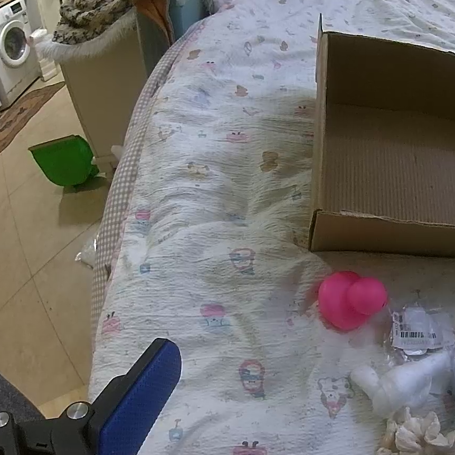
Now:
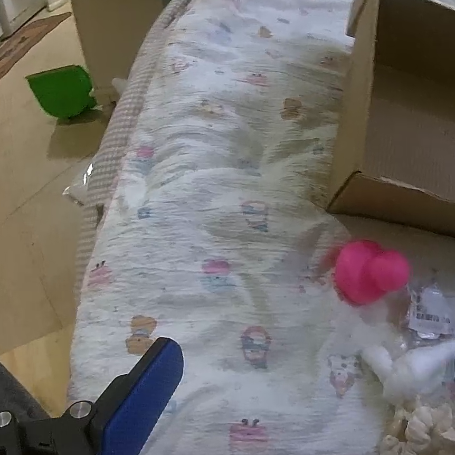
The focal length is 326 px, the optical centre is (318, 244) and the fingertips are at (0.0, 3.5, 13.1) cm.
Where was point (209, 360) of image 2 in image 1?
[212, 393]
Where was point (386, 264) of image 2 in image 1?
[362, 290]
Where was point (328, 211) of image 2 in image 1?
[310, 250]
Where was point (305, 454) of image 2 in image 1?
out of view
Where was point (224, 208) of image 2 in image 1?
[214, 257]
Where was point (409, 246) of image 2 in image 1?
[388, 271]
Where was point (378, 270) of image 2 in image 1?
[355, 296]
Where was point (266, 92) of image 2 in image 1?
[245, 148]
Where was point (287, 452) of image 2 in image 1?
out of view
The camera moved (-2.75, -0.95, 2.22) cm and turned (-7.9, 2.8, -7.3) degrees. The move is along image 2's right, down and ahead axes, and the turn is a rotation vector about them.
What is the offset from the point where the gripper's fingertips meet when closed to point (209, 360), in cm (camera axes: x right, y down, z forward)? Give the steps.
In image 1: (212, 393)
Lens distortion: too large to triangulate
Estimated depth ≈ 19.6 cm
Right of the camera ≈ -7.2 cm
Down from the camera ≈ 7.6 cm
From the fingertips = (right, down, depth) - fingertips = (-7.2, 7.6, 19.6) - (0.0, 3.5, 13.1) = (-7.2, 4.1, 6.5) cm
Would the fingertips close on that exact spot? no
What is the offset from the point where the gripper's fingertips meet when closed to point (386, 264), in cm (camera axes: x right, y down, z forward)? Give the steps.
In image 1: (362, 290)
Lens distortion: small
Without the rotation = (362, 290) rotated by (7.9, -2.8, 7.3) degrees = (342, 249)
Disparity in x = 342 - 386 = -44 px
Pixels from centre = 342 - 318 = 24 px
Depth = (focal length × move right - pixels from centre × move ahead) / disparity = (326 × (-2.75) - 24 × 2.22) / (-44) = (-896.5 - 53.28) / (-44) = -949.78 / (-44) = 21.6 cm
Right of the camera = (x - centre x) × depth / focal length = (386 - 318) × 21.6 / 326 = 4.5 cm
Down from the camera = (y - centre y) × depth / focal length = (264 - 244) × 21.6 / 326 = 1.3 cm
From the fingertips = (right, down, depth) - fingertips = (4.5, 1.3, 21.6) - (0.0, 3.5, 13.1) = (4.5, -2.2, 8.5) cm
Would the fingertips close on that exact spot? no
